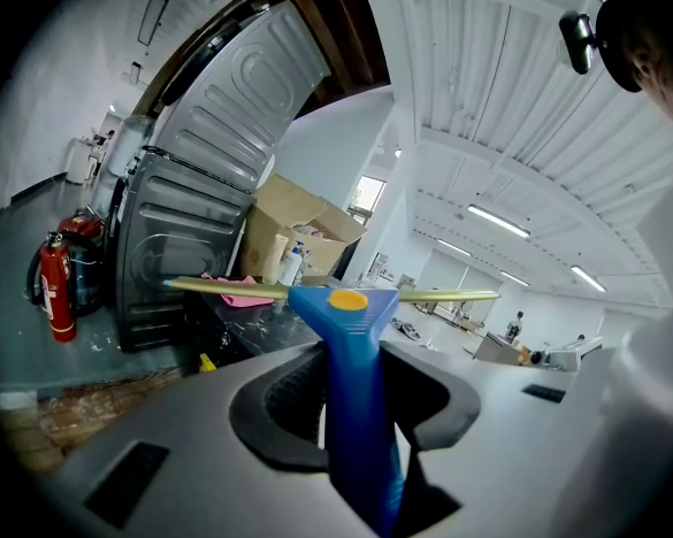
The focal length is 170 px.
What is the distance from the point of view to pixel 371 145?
133.0 centimetres

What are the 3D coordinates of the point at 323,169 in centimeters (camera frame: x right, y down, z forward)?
(-13.2, -95.2, 151.2)

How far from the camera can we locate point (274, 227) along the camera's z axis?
2.549 ft

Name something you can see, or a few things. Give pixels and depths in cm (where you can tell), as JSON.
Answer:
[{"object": "yellow blade", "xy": [229, 290], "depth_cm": 14.5}, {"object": "handle", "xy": [354, 425]}]

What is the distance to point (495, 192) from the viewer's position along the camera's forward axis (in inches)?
76.48

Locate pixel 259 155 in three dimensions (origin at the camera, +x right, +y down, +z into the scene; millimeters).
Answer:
(-356, -506, 663)

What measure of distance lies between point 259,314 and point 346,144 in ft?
5.453

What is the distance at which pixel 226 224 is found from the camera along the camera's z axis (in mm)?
713

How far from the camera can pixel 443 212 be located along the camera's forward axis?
3323 millimetres

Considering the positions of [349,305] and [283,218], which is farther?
[283,218]

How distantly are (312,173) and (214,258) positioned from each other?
1264 mm

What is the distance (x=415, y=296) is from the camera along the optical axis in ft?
0.479

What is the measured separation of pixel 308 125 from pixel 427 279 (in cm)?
451.4

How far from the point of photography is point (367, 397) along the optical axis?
0.085 meters

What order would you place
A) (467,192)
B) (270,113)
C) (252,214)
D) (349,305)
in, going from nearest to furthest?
1. (349,305)
2. (270,113)
3. (252,214)
4. (467,192)

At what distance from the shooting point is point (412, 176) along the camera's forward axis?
2285 millimetres

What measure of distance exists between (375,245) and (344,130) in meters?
1.366

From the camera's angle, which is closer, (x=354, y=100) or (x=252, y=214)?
(x=252, y=214)
